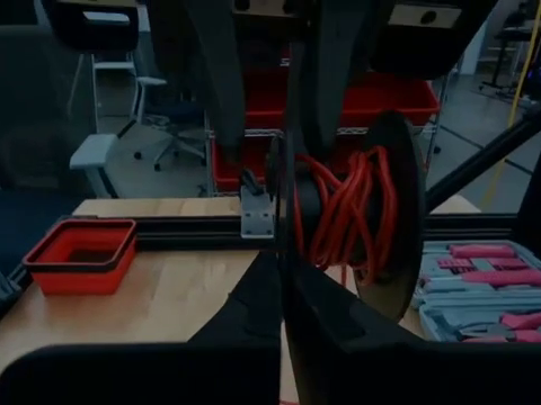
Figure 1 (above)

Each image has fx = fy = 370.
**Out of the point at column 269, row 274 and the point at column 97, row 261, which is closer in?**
point at column 269, row 274

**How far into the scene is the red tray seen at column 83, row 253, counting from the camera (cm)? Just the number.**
51

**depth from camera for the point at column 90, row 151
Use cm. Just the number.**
102

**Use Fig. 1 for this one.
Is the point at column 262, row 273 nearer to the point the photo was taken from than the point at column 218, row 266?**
yes

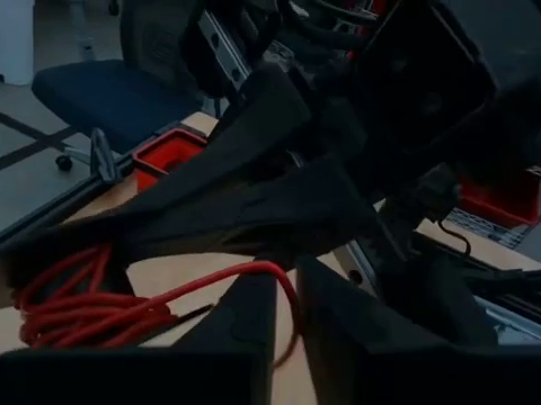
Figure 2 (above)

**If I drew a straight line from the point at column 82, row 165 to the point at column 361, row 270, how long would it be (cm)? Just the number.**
180

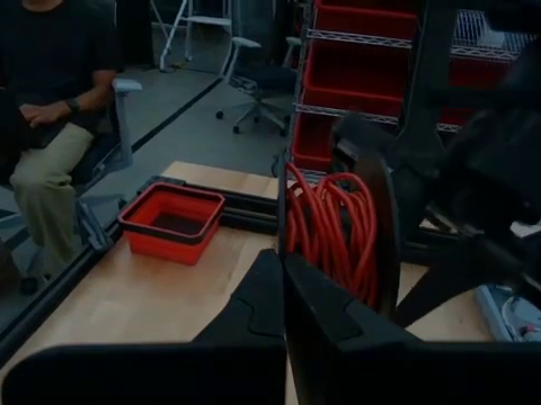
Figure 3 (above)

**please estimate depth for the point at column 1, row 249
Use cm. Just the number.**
131

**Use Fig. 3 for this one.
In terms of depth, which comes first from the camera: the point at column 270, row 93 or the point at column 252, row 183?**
point at column 252, row 183

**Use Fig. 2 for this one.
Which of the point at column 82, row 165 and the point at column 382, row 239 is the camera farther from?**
point at column 82, row 165

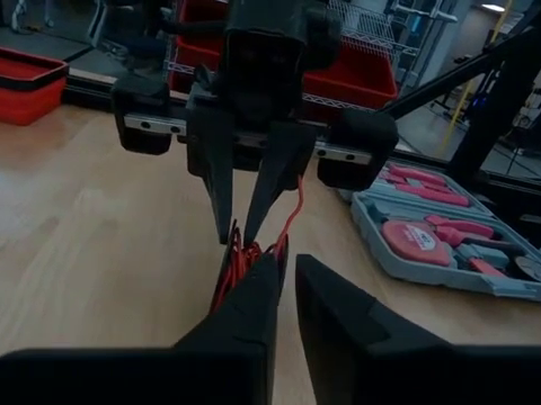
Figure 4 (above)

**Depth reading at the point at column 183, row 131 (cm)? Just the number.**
24

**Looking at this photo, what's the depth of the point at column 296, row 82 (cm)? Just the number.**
24

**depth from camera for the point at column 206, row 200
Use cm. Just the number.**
35

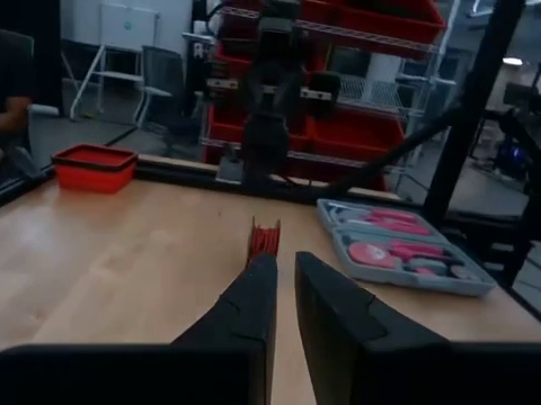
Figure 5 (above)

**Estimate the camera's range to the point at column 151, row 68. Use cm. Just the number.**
318

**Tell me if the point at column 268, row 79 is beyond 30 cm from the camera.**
yes

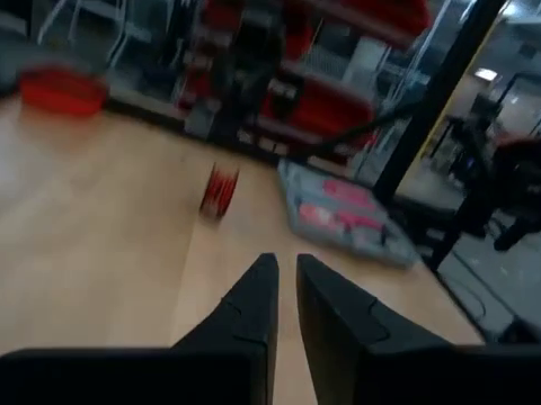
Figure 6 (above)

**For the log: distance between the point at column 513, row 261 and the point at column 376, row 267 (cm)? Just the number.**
362

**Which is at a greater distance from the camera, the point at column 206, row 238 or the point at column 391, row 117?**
point at column 391, row 117

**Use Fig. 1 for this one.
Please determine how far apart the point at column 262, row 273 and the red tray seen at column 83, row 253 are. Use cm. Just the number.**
51

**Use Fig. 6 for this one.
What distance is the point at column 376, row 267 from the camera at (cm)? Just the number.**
53

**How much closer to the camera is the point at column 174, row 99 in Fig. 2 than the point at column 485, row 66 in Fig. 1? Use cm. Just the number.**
374

